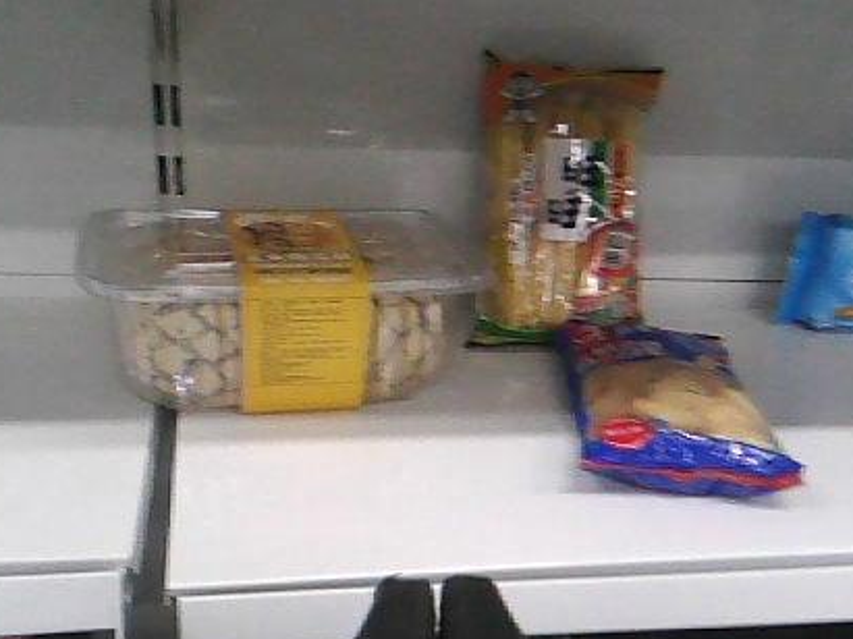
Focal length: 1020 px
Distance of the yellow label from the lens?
Looks like 22.2 inches.
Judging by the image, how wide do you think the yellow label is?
I'd say 2.7 inches.
